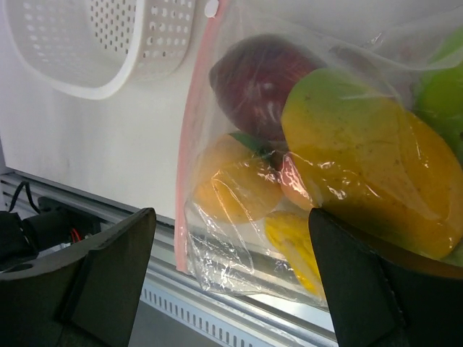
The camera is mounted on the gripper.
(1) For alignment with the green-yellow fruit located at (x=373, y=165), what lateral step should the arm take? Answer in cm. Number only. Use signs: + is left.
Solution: -6.1
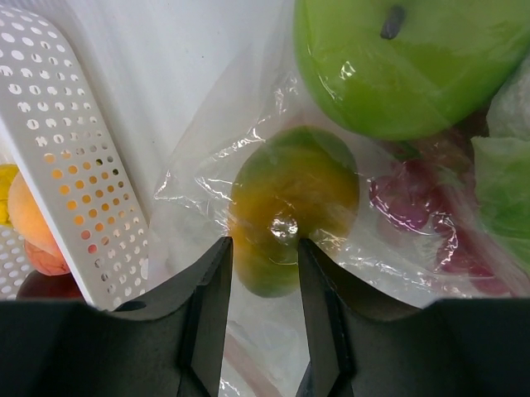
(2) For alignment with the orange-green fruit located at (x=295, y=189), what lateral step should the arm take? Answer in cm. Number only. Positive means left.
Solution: -1.5
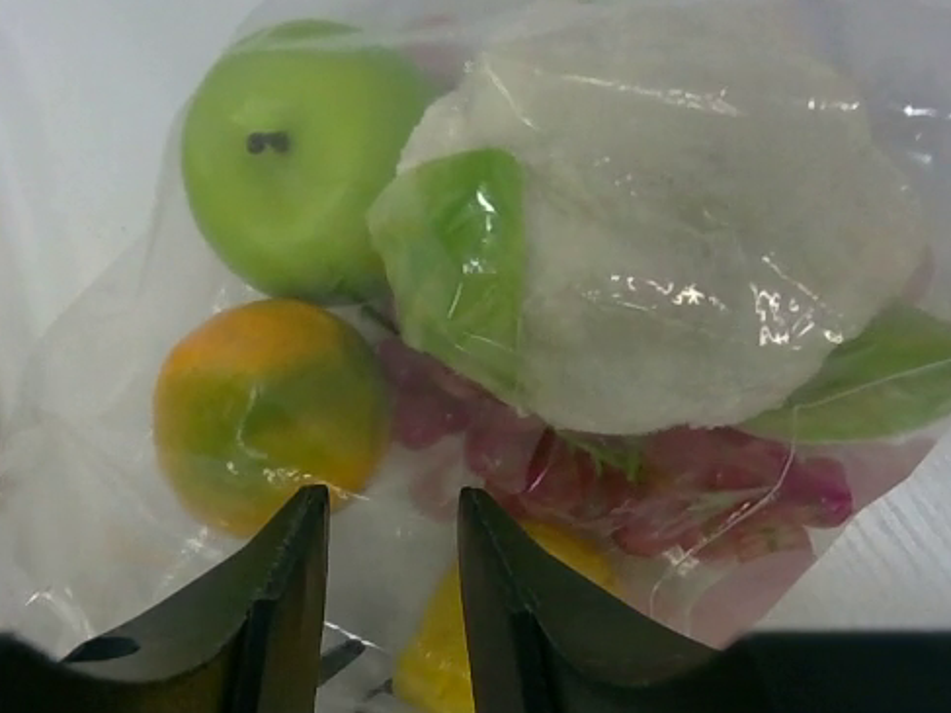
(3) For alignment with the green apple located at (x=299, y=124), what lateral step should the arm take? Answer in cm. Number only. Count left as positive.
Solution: +2.3
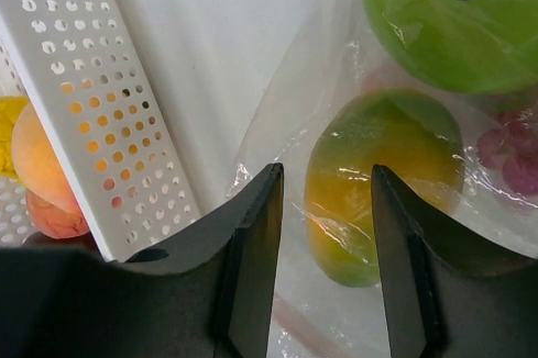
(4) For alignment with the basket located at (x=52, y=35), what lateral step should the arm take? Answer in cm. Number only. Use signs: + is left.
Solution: +14.7
